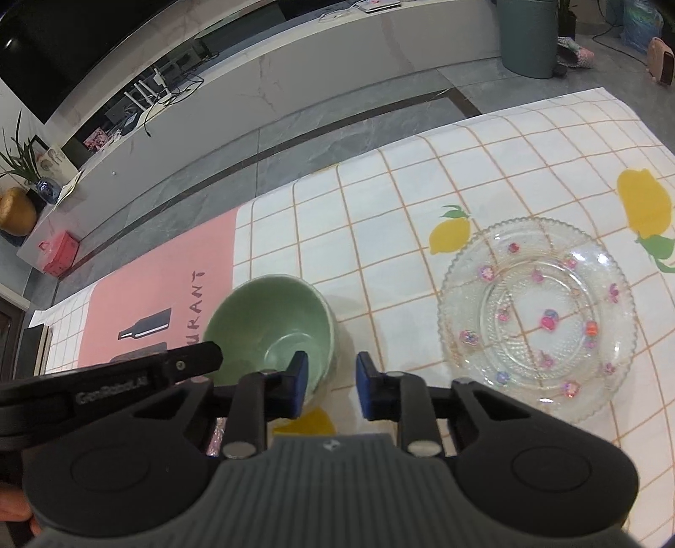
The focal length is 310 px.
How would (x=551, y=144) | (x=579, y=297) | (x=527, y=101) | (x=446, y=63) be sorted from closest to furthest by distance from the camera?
1. (x=579, y=297)
2. (x=551, y=144)
3. (x=527, y=101)
4. (x=446, y=63)

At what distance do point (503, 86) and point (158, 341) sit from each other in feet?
4.262

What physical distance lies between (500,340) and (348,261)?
0.445 feet

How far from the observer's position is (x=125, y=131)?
114.6 cm

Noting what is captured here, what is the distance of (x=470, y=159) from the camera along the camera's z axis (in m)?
0.268

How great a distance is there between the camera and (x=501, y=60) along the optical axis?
97.6cm

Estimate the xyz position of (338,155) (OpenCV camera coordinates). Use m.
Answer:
(0.021, -0.415, 0.965)

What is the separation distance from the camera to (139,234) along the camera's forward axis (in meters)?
1.223

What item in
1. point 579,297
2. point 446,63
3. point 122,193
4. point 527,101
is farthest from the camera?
point 122,193

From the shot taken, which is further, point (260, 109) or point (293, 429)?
point (260, 109)

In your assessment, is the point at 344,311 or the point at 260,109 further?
the point at 260,109

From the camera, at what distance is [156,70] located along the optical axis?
1.043m

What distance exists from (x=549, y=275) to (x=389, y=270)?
5.02 inches

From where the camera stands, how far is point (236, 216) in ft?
1.124

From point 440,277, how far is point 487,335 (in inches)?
2.25

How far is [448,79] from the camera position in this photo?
1.000 metres

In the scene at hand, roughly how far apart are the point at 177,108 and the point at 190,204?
435mm

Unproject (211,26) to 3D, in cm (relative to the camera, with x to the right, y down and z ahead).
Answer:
(-57.3, -122.6, 104.6)

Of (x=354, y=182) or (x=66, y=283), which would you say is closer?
(x=354, y=182)

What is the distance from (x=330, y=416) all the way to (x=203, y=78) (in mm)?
1405

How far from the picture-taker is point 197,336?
0.281 meters

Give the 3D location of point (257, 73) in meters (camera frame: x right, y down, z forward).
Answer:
(-0.295, -0.824, 1.018)

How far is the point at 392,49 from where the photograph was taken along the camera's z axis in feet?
3.236
